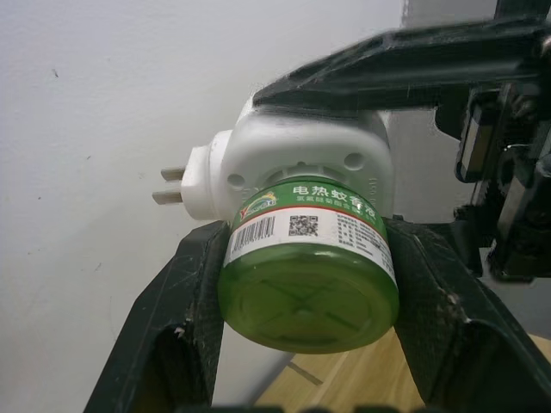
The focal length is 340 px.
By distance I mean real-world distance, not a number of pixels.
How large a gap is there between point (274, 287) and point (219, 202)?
0.042 metres

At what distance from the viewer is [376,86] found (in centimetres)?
8.5

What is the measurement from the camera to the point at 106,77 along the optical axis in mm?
209

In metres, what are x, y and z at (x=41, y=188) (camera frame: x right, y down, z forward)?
(-0.132, -0.008, 0.193)

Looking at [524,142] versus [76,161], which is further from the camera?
[76,161]

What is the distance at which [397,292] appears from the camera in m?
0.073

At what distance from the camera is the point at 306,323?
0.253ft

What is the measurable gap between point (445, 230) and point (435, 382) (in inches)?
3.02

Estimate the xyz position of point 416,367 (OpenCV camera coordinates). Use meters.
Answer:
(0.031, 0.036, 0.072)

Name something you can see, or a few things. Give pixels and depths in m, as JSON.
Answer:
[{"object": "green liquid bottle", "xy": [309, 277], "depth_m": 0.068}]

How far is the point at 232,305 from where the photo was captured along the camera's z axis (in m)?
0.075

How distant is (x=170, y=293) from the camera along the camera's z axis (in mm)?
66

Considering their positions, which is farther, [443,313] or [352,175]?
[352,175]

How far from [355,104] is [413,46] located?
1.8 centimetres

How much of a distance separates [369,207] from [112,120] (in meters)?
0.192

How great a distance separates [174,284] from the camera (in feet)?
0.223

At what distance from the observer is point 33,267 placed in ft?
0.651

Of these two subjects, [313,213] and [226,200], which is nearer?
[313,213]
